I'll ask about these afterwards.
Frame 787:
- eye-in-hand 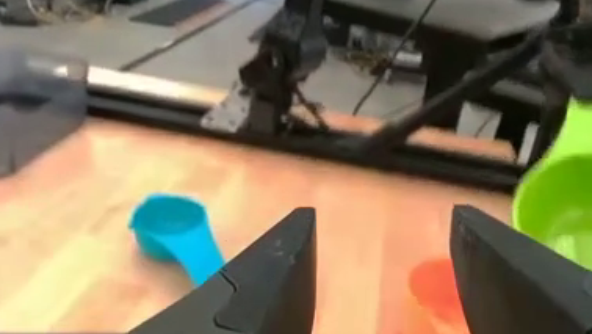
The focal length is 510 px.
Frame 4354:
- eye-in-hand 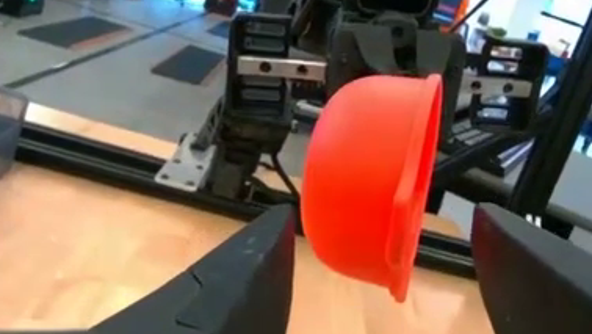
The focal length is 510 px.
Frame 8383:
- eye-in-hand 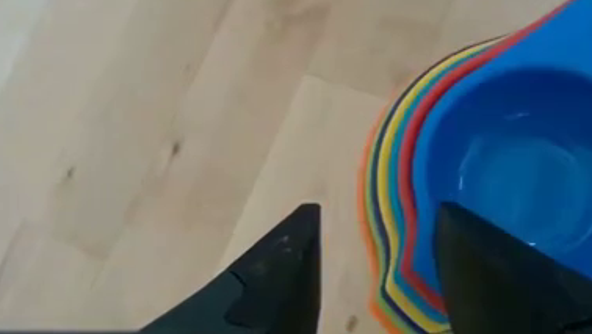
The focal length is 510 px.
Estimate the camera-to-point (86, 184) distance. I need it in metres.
~0.2m
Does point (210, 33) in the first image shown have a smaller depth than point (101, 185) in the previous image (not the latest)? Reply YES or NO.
NO
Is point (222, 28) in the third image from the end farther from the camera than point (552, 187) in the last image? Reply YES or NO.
YES
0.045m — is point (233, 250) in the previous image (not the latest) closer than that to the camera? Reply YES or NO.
NO
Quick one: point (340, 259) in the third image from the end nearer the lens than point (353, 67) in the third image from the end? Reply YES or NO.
YES
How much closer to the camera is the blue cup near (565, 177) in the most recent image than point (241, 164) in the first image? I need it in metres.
0.5m
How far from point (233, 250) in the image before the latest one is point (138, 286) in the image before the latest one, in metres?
~0.4m
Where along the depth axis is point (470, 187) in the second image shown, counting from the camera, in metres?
~0.8m
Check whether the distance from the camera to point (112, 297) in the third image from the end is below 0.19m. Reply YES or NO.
NO
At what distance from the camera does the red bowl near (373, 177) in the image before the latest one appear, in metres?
~0.1m
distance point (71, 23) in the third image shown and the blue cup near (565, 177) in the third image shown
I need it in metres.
~0.2m
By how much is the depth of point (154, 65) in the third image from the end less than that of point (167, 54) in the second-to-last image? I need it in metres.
1.5m
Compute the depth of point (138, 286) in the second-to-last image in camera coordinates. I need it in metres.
~0.5m
